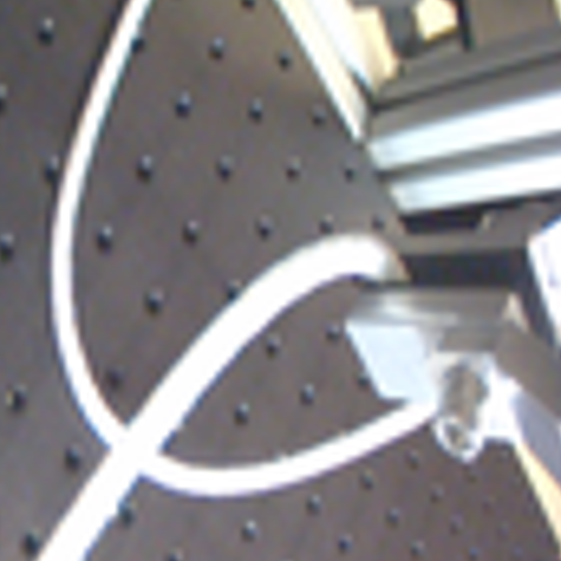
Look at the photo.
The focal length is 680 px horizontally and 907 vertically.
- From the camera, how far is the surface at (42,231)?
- Approx. 0.209m.
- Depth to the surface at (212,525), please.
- Approx. 0.248m.
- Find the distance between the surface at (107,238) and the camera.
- Approx. 0.238m.
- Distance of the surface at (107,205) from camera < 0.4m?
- Yes.
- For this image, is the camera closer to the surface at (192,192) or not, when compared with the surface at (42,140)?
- No.
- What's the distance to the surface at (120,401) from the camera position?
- Approx. 0.225m.
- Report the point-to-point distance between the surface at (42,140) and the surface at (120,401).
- Approx. 0.070m.
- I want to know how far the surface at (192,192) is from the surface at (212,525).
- Approx. 0.093m.
